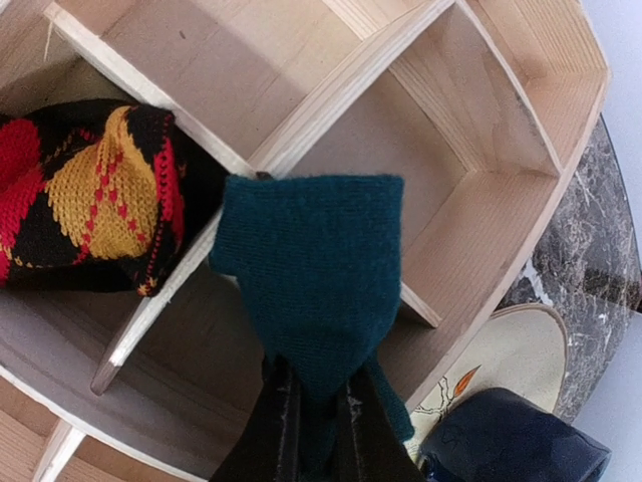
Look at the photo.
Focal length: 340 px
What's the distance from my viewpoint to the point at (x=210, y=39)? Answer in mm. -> 102 mm
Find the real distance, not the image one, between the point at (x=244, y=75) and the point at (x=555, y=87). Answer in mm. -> 145 mm
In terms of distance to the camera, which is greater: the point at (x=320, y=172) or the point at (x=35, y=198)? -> The point at (x=320, y=172)
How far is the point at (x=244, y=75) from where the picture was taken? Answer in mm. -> 109 mm
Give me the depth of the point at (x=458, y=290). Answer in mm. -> 113 mm
